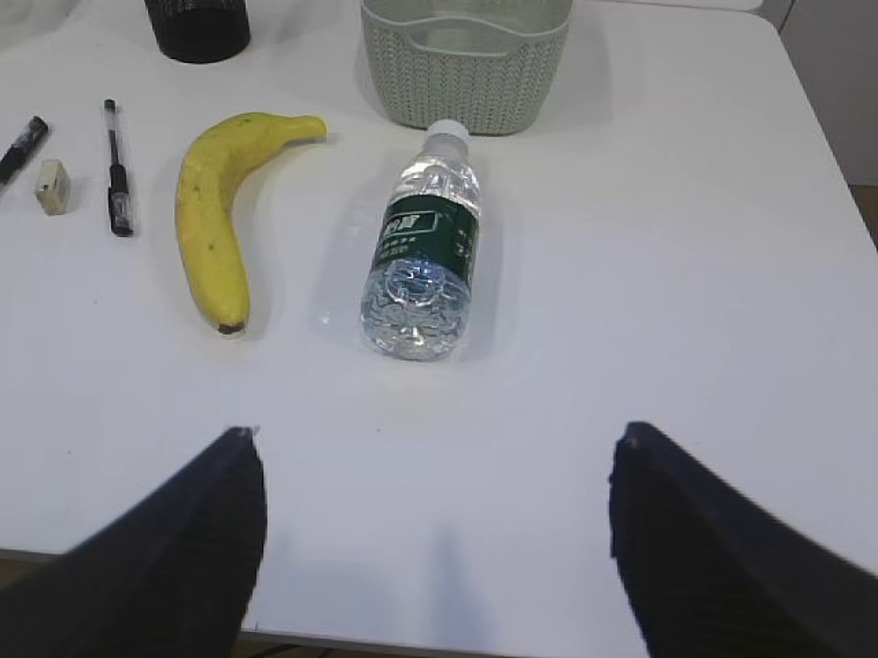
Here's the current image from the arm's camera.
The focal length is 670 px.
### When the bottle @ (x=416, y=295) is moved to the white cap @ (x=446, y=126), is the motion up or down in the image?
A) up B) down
A

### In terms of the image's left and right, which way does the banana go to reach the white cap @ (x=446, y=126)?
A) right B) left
A

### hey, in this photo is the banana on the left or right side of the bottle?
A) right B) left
B

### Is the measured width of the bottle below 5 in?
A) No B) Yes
B

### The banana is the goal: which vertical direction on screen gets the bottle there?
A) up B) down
A

